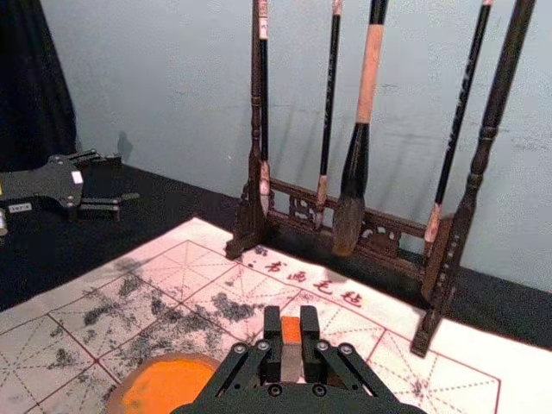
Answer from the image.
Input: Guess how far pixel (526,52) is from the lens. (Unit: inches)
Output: 13.5 inches.
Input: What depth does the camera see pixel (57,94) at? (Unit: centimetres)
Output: 83.1 centimetres.
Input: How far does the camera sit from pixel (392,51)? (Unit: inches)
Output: 16.2 inches.
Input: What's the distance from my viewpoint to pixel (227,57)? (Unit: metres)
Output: 0.556 metres.
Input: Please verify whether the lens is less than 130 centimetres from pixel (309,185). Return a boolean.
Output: True
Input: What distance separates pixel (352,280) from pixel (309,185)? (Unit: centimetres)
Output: 18.5 centimetres.
